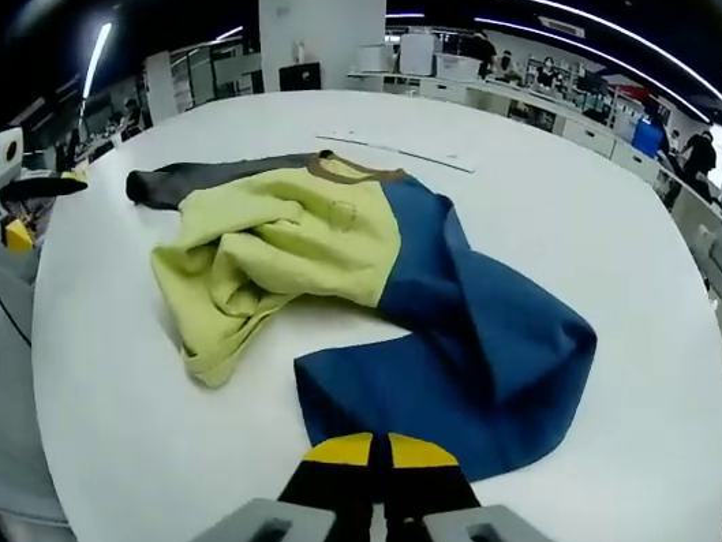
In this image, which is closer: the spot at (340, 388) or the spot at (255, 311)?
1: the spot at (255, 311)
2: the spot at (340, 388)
2: the spot at (340, 388)
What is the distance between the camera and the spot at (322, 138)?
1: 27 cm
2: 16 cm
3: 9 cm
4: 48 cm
4: 48 cm
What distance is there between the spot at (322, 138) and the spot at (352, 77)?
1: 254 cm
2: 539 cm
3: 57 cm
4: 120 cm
1: 254 cm
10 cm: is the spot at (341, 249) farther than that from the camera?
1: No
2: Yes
2: Yes
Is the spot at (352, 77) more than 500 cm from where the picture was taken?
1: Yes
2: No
2: No
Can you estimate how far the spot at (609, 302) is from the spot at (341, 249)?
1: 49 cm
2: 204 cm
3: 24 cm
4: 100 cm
3: 24 cm
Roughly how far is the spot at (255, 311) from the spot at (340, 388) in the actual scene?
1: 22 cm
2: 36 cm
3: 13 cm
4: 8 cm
4: 8 cm
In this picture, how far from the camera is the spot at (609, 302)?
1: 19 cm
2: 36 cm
1: 19 cm
